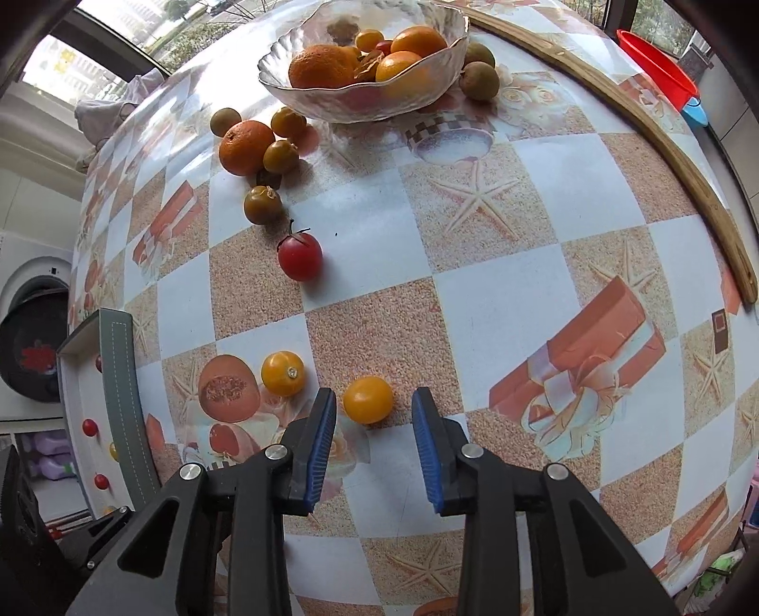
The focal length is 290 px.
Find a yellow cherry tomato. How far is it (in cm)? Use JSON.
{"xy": [283, 373], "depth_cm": 12.8}
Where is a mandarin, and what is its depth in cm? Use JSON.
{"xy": [243, 146], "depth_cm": 13.8}
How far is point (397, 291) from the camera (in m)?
0.134
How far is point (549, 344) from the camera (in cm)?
11.3
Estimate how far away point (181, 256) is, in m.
0.179
